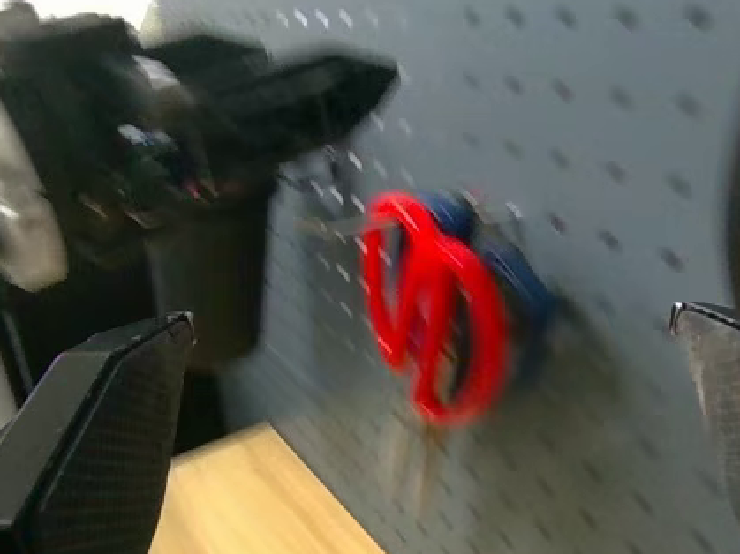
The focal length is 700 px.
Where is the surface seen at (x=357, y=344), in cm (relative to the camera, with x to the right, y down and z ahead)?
(-0.7, 4.0, 41.6)

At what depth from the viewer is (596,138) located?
0.230 m

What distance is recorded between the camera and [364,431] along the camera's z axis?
1.452 feet

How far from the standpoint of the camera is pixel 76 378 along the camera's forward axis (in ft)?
0.256

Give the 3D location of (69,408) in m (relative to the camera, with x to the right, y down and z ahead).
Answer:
(-0.032, 0.014, 0.073)

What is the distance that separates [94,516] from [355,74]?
0.561ft

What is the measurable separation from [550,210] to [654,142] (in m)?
0.051

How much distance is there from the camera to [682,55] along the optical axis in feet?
0.645

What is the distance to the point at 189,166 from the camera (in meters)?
0.198

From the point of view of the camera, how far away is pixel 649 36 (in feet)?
0.671

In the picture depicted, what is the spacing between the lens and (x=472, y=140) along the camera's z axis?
0.923 feet

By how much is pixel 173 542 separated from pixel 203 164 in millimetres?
380

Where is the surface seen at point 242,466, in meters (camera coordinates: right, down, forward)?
(-0.103, 0.154, 0.566)

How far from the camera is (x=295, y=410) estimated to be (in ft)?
1.777

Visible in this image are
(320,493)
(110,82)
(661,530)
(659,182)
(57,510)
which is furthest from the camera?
(320,493)

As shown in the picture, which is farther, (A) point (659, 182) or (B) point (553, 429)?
(B) point (553, 429)

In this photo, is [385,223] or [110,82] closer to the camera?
[110,82]

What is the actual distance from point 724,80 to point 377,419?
28.8 centimetres

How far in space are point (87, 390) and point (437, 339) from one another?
0.200 meters

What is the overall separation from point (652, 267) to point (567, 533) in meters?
0.135

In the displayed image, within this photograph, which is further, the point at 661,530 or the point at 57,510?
the point at 661,530

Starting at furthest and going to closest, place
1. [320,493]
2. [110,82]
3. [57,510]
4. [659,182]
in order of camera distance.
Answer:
[320,493] → [659,182] → [110,82] → [57,510]

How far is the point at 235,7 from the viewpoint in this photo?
44.1 cm
